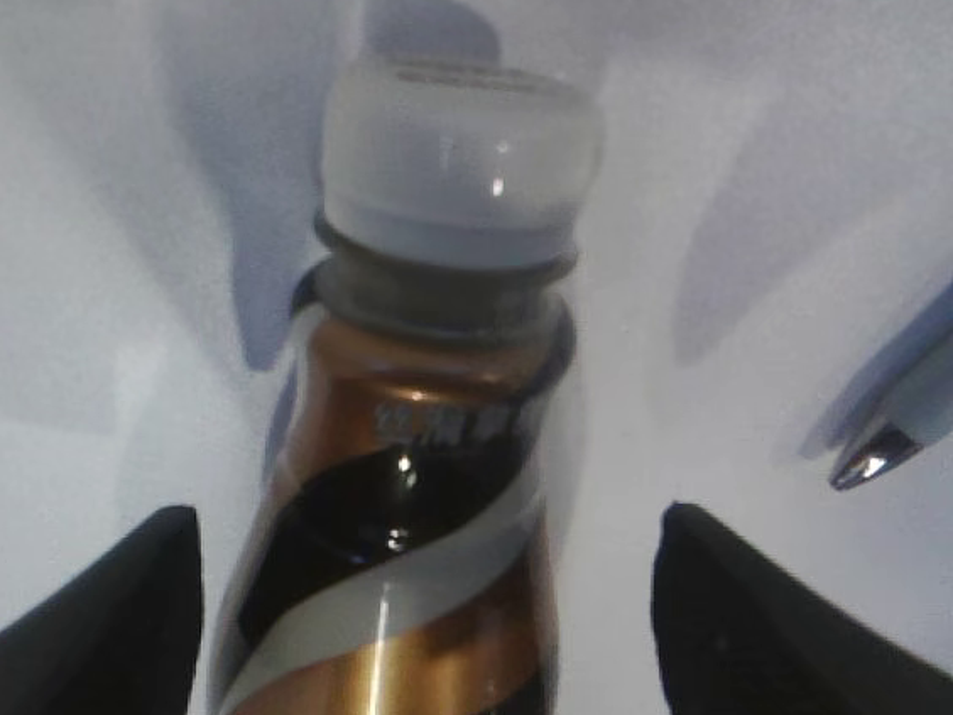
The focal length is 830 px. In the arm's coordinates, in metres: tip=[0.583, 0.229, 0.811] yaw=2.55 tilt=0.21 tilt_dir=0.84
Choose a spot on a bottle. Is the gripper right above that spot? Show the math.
Bottle: at (387, 636)
Going straight down, the gripper lands at: (429, 565)
Gap right in the picture ≈ -0.005 m
Gap up in the picture ≈ 0.004 m
Picture right, in the arm's axes = (cos(yaw), sin(yaw)) = (cos(2.55), sin(2.55)) = (-0.830, 0.558)
Picture up, in the arm's axes = (-sin(yaw), cos(yaw)) = (-0.558, -0.830)
Move = gap right × picture right + gap up × picture up = -0.005 × (-0.830, 0.558) + 0.004 × (-0.558, -0.830) = (0.002, -0.006) m
New position = tip + move = (0.583, 0.229) + (0.002, -0.006) = (0.585, 0.223) m
Length of the move = √(0.002² + (-0.006)²) = 0.006 m
Lined up (within 0.02 m)? 0.006 < 0.02, so yes
